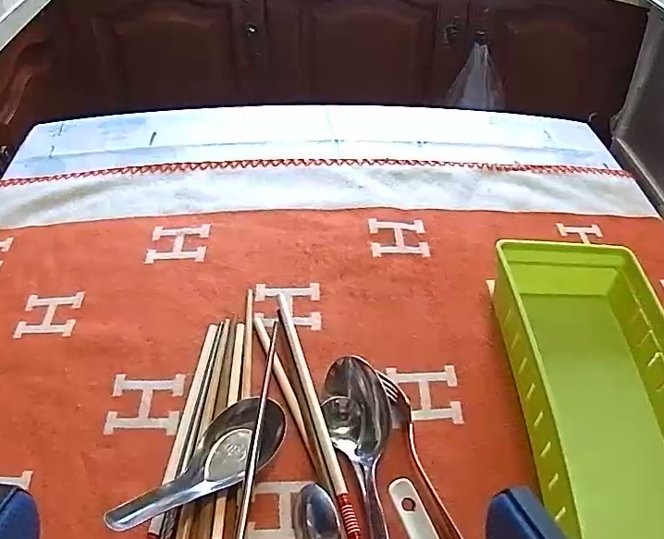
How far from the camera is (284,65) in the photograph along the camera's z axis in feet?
3.29

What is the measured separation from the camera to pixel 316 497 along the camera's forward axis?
289 mm

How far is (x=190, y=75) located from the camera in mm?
989

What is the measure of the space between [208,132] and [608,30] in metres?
0.87

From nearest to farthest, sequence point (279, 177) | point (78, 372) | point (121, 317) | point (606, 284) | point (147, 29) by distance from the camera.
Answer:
1. point (78, 372)
2. point (121, 317)
3. point (606, 284)
4. point (279, 177)
5. point (147, 29)

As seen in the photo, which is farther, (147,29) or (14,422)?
(147,29)

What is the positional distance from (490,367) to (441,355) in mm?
35

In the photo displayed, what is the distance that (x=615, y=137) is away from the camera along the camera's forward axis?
3.548 ft

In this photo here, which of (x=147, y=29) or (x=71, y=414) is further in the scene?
(x=147, y=29)

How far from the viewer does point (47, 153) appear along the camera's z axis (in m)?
0.54

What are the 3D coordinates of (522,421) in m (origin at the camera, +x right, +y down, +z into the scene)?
(0.124, 0.094, 0.341)

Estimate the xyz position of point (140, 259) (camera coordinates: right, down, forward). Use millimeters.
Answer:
(-149, -9, 426)

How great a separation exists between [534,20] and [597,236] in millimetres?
676

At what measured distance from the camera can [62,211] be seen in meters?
0.47

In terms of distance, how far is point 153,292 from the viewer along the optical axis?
40.1 cm

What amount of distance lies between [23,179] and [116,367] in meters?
0.27

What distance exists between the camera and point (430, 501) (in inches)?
11.76

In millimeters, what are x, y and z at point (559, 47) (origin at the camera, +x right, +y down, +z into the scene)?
(458, -444, 1010)

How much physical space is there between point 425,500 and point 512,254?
0.614 feet

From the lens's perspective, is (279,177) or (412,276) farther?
(279,177)

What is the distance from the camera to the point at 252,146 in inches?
21.70

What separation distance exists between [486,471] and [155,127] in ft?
1.56

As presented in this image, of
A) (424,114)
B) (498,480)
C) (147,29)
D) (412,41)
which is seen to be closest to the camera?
(498,480)
